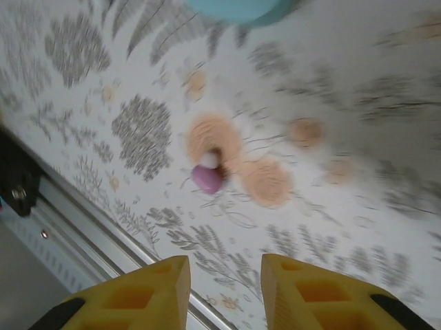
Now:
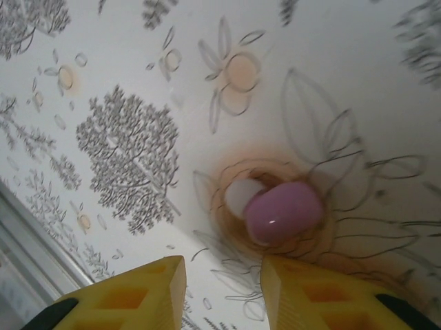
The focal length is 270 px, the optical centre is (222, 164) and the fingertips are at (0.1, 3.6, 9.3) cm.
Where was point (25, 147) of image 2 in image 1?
[76, 141]
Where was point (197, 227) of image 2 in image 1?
[182, 166]
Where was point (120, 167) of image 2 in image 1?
[138, 140]
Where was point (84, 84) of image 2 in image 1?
[118, 96]
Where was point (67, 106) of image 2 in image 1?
[107, 110]
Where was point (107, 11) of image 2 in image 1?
[131, 58]
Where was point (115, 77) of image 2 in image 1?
[136, 89]
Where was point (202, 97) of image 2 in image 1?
[180, 94]
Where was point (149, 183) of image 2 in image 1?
[155, 146]
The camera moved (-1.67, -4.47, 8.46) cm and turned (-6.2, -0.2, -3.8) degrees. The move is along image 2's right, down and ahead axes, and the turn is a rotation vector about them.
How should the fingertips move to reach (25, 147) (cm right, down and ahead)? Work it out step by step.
In image 1: (76, 141)
Lens distortion: small
With the camera's turn undone = (76, 141) rotated by (6.2, 0.2, 3.8) degrees = (78, 101)
Parallax in x = 78 - 25 = 53 px
Pixels from centre = 78 - 222 = -144 px
Depth = (focal length * move right - pixels from centre * move ahead) / parallax = (270 * (-1.67) - (-144) * 8.46) / 53 = (-450.9 - (-1218.24)) / 53 = 767.34 / 53 = 14.5 cm
Right of the camera = (x - centre x) * depth / focal length = (25 - 222) * 14.5 / 270 = -10.6 cm
Down from the camera = (y - centre y) * depth / focal length = (147 - 164) * 14.5 / 270 = -0.9 cm
Offset = (right, down, depth) - fingertips = (-10.6, -0.9, 14.5) - (0.1, 3.6, 9.3) = (-10.7, -4.5, 5.2) cm
Between the fingers? no
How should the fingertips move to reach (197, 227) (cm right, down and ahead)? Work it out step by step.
In image 1: (182, 166)
Lens distortion: small
With the camera's turn undone = (182, 166) rotated by (6.2, 0.2, 3.8) degrees = (184, 134)
Parallax in y = 134 - 227 = -93 px
Pixels from centre = 134 - 164 = -30 px
Depth = (focal length * move down - pixels from centre * move ahead) / parallax = (270 * (-4.47) - (-30) * 8.46) / (-93) = (-1206.9 - (-253.8)) / (-93) = -953.1 / (-93) = 10.2 cm
Right of the camera = (x - centre x) * depth / focal length = (197 - 222) * 10.2 / 270 = -0.9 cm
Down from the camera = (y - centre y) * depth / focal length = (227 - 164) * 10.2 / 270 = 2.4 cm
Offset = (right, down, depth) - fingertips = (-0.9, 2.4, 10.2) - (0.1, 3.6, 9.3) = (-1.0, -1.2, 0.9) cm
Between the fingers? maybe
